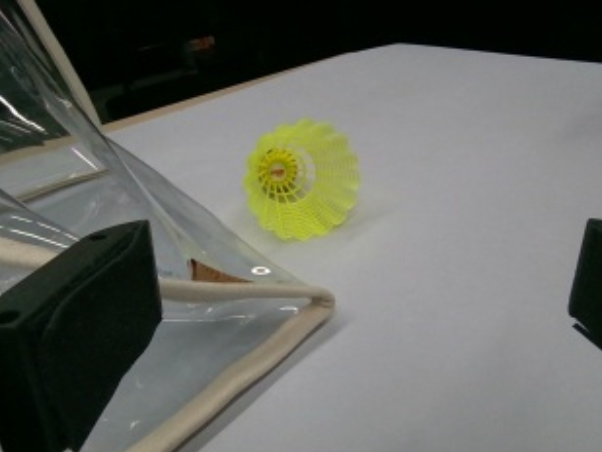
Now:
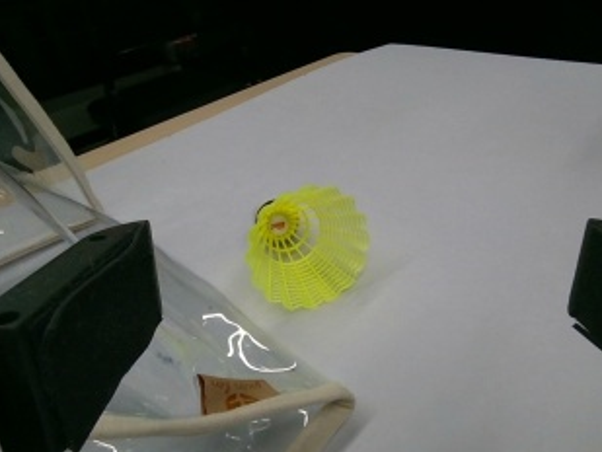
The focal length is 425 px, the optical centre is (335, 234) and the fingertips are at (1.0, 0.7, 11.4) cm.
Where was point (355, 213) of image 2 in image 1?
[348, 154]
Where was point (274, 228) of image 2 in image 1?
[273, 174]
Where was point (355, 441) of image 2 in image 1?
[333, 338]
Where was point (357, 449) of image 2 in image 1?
[335, 344]
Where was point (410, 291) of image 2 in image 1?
[396, 229]
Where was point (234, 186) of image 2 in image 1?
[242, 147]
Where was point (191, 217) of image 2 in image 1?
[201, 169]
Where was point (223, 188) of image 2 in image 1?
[231, 148]
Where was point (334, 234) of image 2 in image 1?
[328, 178]
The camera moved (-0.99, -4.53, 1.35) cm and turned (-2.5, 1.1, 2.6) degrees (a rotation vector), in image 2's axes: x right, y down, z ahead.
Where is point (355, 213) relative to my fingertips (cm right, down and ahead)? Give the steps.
Same point in image 1: (348, 154)
Lens distortion: small
Without the rotation = (348, 154) rotated by (2.5, -1.1, -2.6) degrees = (336, 134)
Parallax in y = 134 − 213 = -79 px
Pixels from centre = 134 − 234 = -100 px
Depth = (focal length × move down − pixels from centre × move ahead) / parallax = (425 × (-4.53) − (-100) × 1.35) / (-79) = (-1925.25 − (-135)) / (-79) = -1790.25 / (-79) = 22.7 cm
Right of the camera = (x − centre x) × depth / focal length = (355 − 335) × 22.7 / 425 = 1.1 cm
Down from the camera = (y − centre y) × depth / focal length = (213 − 234) × 22.7 / 425 = -1.1 cm
Offset = (right, down, depth) − fingertips = (1.1, -1.1, 22.7) − (1.0, 0.7, 11.4) = (0.1, -1.8, 11.3) cm
Between the fingers? no
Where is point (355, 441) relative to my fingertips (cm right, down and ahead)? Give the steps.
Same point in image 1: (333, 338)
Lens distortion: small
Without the rotation = (333, 338) rotated by (2.5, -1.1, -2.6) degrees = (329, 319)
Parallax in y = 319 − 441 = -122 px
Pixels from centre = 319 − 234 = 85 px
Depth = (focal length × move down − pixels from centre × move ahead) / parallax = (425 × (-4.53) − 85 × 1.35) / (-122) = (-1925.25 − 114.75) / (-122) = -2040 / (-122) = 16.7 cm
Right of the camera = (x − centre x) × depth / focal length = (355 − 335) × 16.7 / 425 = 0.8 cm
Down from the camera = (y − centre y) × depth / focal length = (441 − 234) × 16.7 / 425 = 8.1 cm
Offset = (right, down, depth) − fingertips = (0.8, 8.1, 16.7) − (1.0, 0.7, 11.4) = (-0.2, 7.4, 5.3) cm
Between the fingers? no
